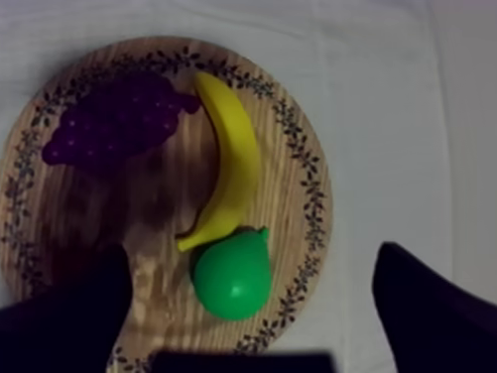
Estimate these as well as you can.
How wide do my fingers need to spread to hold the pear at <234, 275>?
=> About 63 millimetres.
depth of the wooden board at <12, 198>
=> About 252 millimetres.
